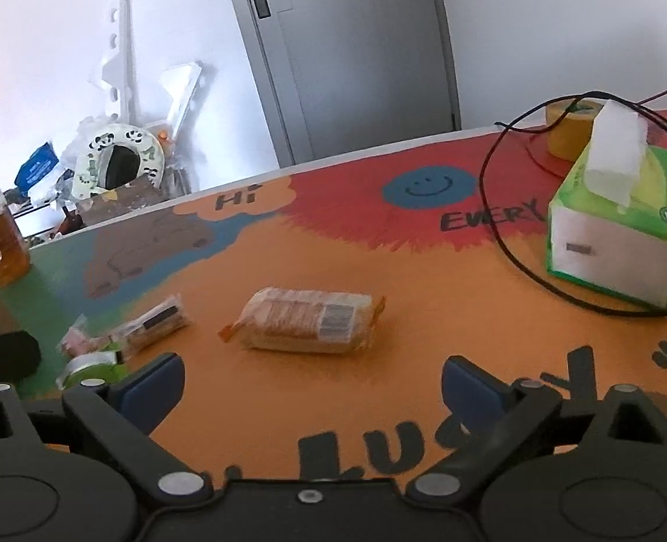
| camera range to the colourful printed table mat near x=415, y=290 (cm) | 30.9 |
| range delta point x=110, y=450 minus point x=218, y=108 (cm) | -174.5 |
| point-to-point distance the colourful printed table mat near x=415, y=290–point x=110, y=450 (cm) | 26.6 |
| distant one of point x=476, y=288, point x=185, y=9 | point x=185, y=9 |
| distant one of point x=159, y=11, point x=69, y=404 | point x=159, y=11 |
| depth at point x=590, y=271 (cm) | 25.8 |
